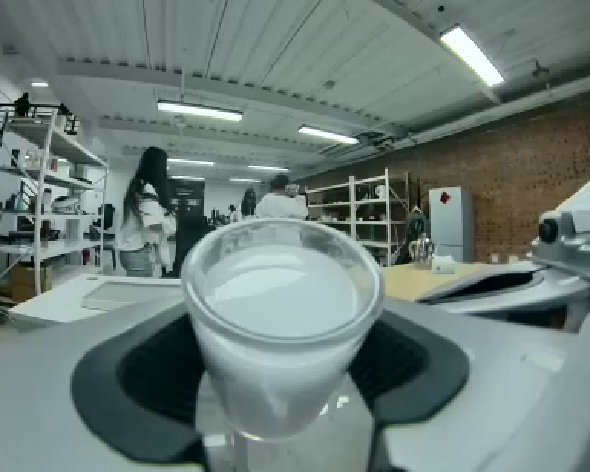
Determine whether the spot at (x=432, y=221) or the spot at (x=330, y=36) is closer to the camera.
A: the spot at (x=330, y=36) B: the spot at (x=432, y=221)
A
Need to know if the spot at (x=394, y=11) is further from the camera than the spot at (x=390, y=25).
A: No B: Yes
A
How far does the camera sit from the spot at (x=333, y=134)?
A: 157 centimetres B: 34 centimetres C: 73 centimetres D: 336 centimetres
D
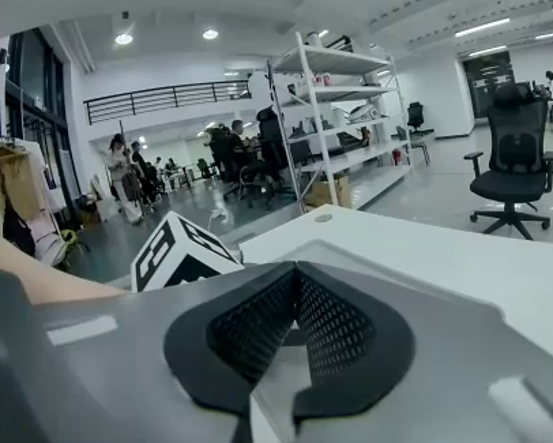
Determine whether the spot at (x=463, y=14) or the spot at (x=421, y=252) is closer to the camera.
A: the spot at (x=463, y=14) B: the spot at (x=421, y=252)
B
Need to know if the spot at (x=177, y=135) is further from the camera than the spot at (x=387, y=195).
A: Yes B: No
A
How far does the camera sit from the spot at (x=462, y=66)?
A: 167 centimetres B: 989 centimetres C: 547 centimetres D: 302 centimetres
D
